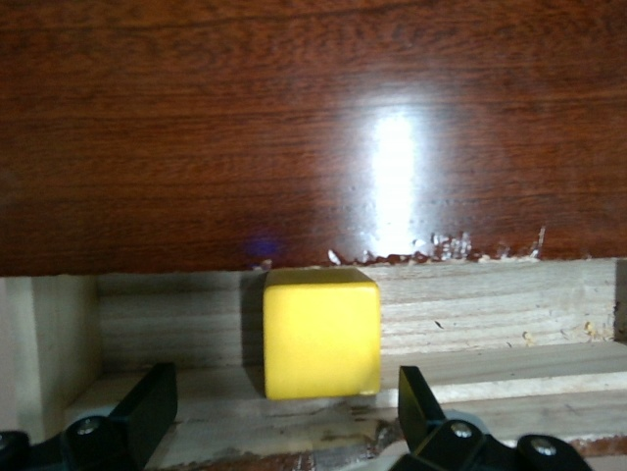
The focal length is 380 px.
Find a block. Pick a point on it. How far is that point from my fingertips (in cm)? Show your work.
Where the fingertips would meet: pixel (291, 375), depth ~ 16.4 cm
Block: pixel (321, 335), depth ~ 16.9 cm
Ahead = object depth - fingertip depth = 16.9 - 16.4 = 0.5 cm
Right of the fingertips ~ 1.3 cm
Down from the fingertips ~ -1.6 cm
Distance = sqrt(ahead**2 + right**2 + down**2) = sqrt(0.5**2 + 1.3**2 + (-1.6)**2) = 2.1 cm
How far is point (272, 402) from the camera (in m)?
0.178
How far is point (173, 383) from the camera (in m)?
0.149
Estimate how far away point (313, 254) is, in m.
0.121
